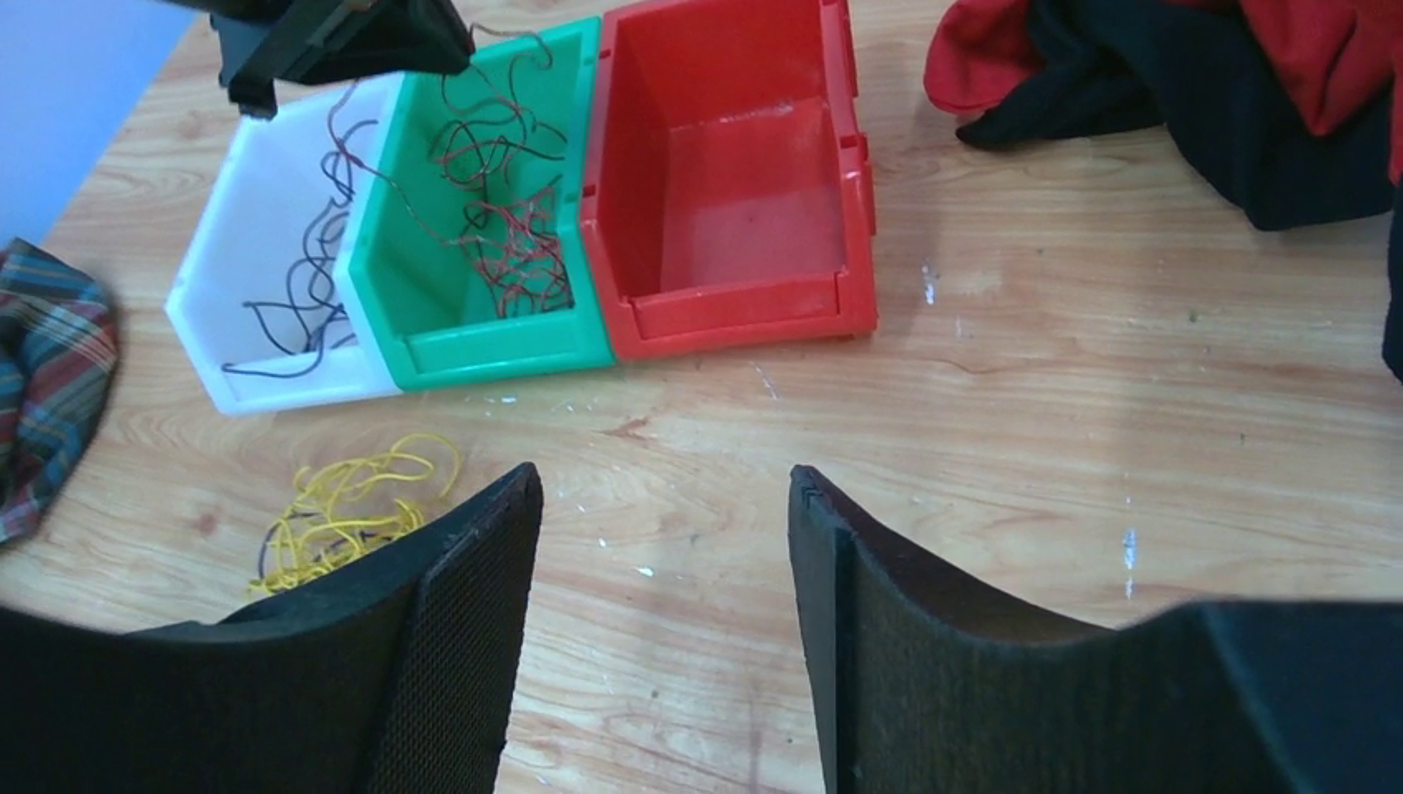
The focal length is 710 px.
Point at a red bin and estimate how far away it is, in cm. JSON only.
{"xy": [728, 214], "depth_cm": 38.6}
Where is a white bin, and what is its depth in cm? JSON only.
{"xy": [275, 189], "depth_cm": 43.4}
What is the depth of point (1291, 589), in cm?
24.5
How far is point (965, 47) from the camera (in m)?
0.320
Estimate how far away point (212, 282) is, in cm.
38.9
